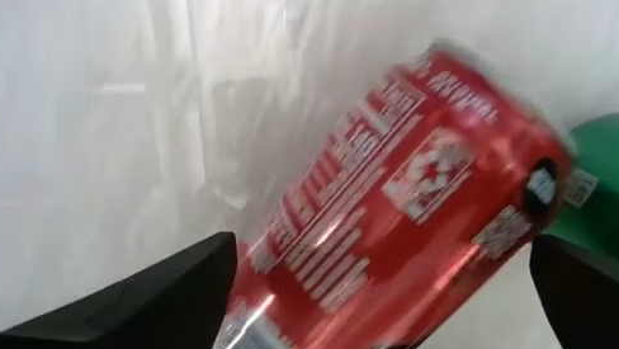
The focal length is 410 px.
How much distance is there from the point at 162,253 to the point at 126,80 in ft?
0.24

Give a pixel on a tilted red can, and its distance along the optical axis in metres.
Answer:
[397, 223], 0.094 metres

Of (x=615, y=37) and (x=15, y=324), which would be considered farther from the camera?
(x=15, y=324)

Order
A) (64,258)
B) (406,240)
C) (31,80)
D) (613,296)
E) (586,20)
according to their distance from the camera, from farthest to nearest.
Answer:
1. (64,258)
2. (31,80)
3. (586,20)
4. (406,240)
5. (613,296)

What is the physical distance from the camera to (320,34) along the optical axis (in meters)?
0.15

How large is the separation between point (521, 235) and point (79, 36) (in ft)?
0.52

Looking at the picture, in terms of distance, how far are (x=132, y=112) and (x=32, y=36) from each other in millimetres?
42

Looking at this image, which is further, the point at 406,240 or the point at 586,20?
the point at 586,20

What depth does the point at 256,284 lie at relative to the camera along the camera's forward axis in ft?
0.35

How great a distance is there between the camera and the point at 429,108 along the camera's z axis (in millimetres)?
94

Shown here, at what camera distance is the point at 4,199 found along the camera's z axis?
0.18m

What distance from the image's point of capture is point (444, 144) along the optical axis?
0.09 metres

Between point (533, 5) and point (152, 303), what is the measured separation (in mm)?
147

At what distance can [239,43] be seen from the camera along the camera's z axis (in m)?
0.15

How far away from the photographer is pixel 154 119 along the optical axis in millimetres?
161

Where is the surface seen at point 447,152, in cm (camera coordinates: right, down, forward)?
(3.1, -0.5, 9.1)

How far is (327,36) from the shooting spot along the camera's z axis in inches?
5.75

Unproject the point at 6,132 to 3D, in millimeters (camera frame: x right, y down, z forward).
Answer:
(-119, -16, 167)
